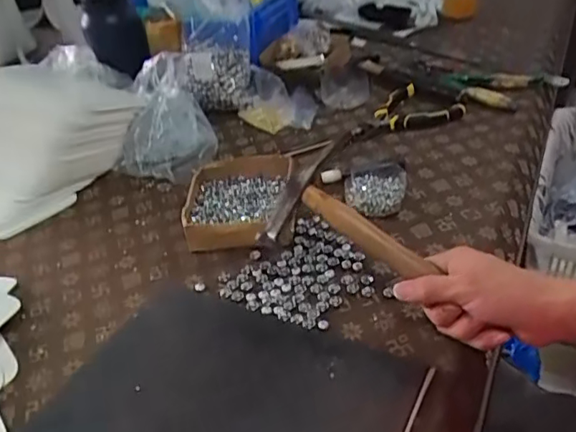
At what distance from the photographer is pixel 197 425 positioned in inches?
17.97

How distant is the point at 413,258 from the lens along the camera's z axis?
1.727 ft

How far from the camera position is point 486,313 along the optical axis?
18.51 inches

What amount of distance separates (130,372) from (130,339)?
0.148ft

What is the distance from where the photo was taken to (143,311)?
1.893 feet

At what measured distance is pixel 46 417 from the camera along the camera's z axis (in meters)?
0.483

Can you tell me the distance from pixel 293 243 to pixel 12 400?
31.5 centimetres

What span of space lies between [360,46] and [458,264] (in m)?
0.691

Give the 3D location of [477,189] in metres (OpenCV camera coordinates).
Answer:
(0.231, -0.032, 0.684)

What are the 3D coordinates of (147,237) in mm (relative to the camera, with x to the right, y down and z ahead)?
(-168, 25, 672)

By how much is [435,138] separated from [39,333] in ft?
1.843

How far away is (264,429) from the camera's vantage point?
45.5 centimetres

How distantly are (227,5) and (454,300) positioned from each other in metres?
0.788

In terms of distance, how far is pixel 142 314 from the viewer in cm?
57.2

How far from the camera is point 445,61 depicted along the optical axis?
3.249 feet

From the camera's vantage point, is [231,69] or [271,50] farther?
[271,50]

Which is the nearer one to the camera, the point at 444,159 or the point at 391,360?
the point at 391,360

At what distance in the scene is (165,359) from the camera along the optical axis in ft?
1.703

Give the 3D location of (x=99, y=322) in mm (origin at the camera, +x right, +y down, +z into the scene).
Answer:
(-191, 109, 572)

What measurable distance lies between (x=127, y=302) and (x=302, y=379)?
0.217 meters

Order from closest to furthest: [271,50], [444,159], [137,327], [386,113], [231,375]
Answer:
[231,375] < [137,327] < [444,159] < [386,113] < [271,50]

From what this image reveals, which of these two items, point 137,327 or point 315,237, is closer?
point 137,327

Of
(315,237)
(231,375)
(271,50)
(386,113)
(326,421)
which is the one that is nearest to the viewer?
(326,421)
